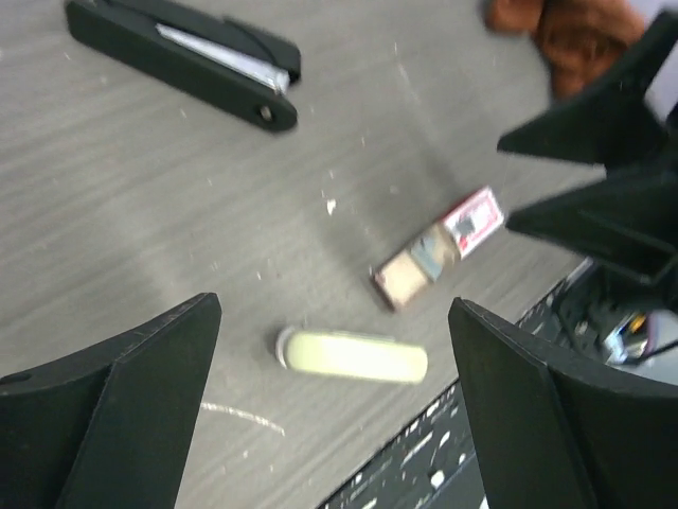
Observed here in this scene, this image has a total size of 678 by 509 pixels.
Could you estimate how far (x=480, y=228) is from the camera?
389 mm

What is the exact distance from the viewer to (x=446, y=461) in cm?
36.3

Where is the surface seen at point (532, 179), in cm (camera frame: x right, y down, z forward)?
(20.8, -8.2, 44.6)

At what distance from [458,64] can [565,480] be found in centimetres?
42.4

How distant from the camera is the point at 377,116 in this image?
14.65 inches

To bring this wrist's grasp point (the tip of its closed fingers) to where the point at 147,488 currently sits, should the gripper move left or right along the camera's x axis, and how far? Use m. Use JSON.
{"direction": "left", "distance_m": 0.042}

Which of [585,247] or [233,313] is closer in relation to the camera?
[585,247]

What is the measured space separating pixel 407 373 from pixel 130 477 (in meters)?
0.231

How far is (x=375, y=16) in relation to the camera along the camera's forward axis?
38.2cm

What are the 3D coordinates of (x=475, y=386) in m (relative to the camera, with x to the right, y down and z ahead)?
(0.040, 0.038, 0.121)

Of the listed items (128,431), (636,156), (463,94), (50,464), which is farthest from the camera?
(463,94)

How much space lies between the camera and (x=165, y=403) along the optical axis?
0.337ft

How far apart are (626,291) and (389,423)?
0.981 ft

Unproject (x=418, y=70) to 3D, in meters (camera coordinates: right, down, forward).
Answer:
(0.077, -0.178, 0.397)

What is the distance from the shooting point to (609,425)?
6.2 centimetres

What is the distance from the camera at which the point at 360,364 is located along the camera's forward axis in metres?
0.289

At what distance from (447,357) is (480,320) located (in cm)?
27.4

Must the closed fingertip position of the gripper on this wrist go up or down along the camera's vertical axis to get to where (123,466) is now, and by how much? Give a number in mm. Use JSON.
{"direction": "down", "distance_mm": 25}

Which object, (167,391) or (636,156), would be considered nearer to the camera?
(167,391)

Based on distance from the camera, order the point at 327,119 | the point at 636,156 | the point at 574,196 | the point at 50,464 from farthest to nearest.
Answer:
the point at 327,119 → the point at 636,156 → the point at 574,196 → the point at 50,464

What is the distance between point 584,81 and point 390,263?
321 millimetres

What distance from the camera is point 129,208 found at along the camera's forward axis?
0.282 m

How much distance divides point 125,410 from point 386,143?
0.329 m

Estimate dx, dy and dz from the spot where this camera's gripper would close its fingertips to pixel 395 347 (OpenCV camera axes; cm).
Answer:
(4.3, 4.8, 14.8)

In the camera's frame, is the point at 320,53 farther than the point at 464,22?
No

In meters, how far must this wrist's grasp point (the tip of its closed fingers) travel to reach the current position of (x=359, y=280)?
0.199

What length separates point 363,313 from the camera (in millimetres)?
346
